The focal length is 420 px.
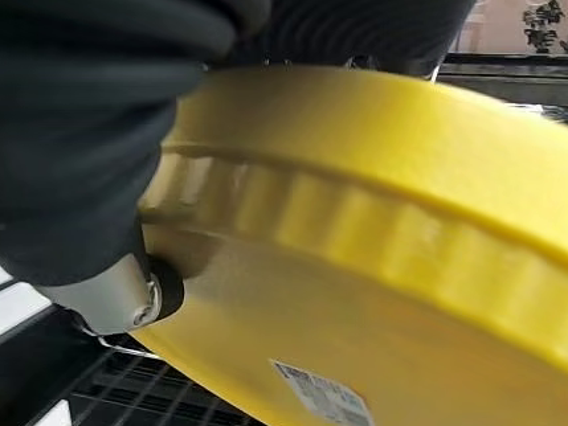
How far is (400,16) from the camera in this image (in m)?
0.08

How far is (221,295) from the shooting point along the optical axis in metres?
0.12

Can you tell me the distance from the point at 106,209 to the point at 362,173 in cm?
4.2

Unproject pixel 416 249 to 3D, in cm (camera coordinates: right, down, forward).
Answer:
(2.1, 0.6, 6.8)

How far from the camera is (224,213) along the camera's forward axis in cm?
7.9

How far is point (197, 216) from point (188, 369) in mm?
140

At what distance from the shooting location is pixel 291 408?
0.19 metres

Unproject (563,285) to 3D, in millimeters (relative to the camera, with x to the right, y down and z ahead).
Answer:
(43, 11, 66)

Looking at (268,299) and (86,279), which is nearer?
(86,279)

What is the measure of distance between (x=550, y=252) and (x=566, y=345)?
15 millimetres

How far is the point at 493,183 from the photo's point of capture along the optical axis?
0.07 m

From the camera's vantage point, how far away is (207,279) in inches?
4.54

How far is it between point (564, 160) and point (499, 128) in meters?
0.01

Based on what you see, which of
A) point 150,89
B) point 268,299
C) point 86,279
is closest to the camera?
point 150,89

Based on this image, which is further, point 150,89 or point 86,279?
point 86,279

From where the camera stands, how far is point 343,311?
0.10m

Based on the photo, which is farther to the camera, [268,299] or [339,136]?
[268,299]

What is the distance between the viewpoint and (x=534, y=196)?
6.8 cm

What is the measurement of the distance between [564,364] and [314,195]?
0.05 m

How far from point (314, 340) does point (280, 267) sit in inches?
1.40

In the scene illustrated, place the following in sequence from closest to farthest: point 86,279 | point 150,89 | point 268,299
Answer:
point 150,89
point 86,279
point 268,299

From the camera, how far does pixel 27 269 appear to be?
0.07 m

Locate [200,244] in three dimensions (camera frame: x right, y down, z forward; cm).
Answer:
(-2.0, 0.8, 10.0)
